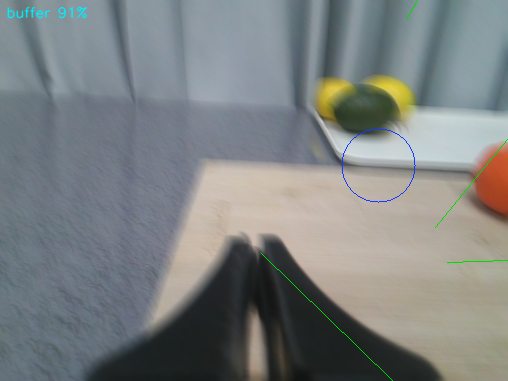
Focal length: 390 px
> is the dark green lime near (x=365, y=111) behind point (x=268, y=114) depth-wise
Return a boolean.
false
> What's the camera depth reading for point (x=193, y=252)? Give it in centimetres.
24
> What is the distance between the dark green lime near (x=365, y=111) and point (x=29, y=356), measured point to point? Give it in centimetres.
45
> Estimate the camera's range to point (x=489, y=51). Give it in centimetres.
66
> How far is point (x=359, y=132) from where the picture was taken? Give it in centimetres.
53
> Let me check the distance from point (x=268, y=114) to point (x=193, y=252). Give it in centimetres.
42
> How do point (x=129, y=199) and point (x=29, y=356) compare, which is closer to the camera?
point (x=29, y=356)
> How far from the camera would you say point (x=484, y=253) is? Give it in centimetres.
26
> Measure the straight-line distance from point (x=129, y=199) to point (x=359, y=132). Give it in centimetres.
33
